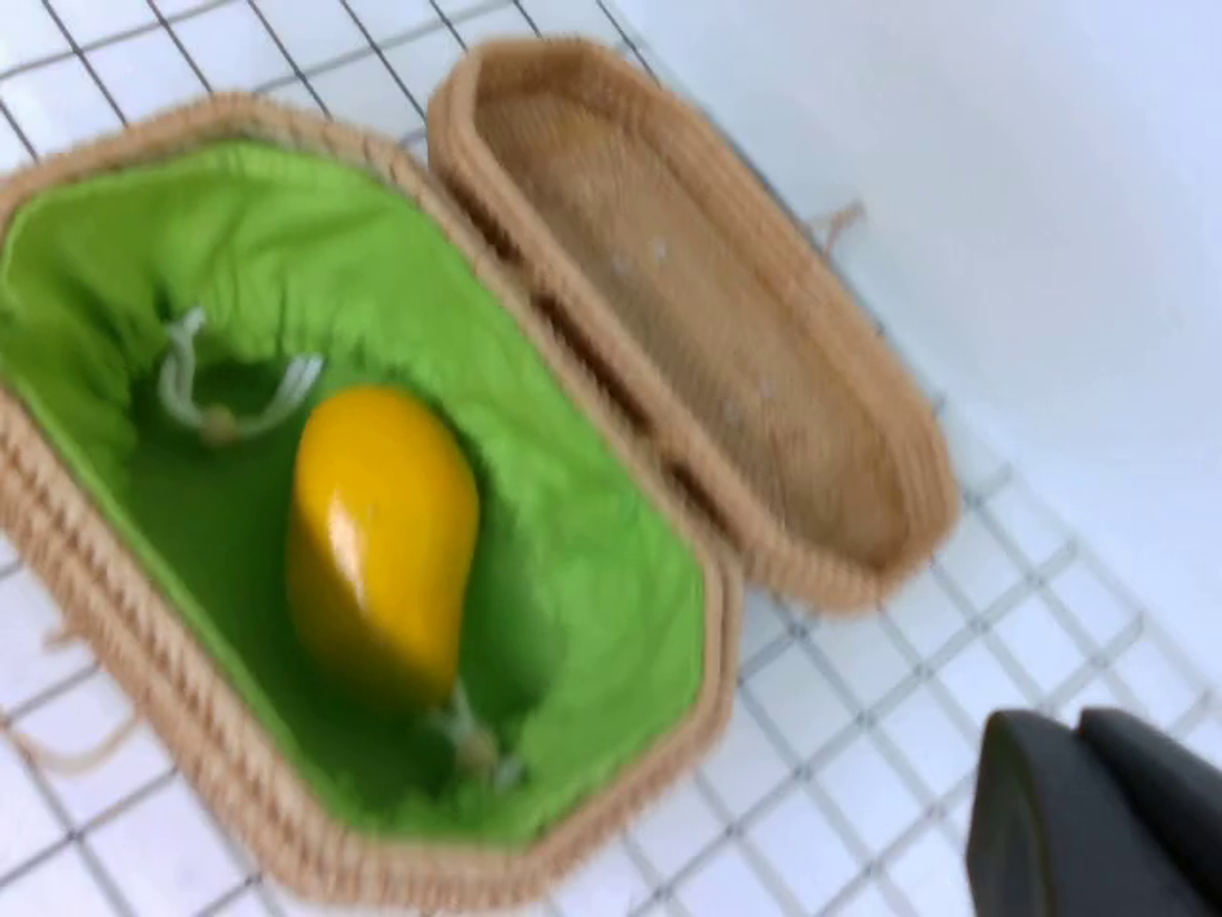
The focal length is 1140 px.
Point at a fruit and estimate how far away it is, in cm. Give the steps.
Position in the image: (382, 535)
Edge pixels: (369, 692), (396, 389)
Size in pixels = √((396 - 369)² + (692 - 389)²) = 304 px
True size ≈ 10.5 cm
Depth = focal length · true size / size in pixels = 1140 · 10.5 / 304 = 39.4 cm
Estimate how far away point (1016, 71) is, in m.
0.491
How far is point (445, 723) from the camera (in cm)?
39.6
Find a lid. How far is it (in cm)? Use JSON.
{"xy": [705, 323], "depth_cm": 55.1}
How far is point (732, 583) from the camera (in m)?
0.388
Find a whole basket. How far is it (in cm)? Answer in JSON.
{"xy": [115, 554], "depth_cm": 31.4}
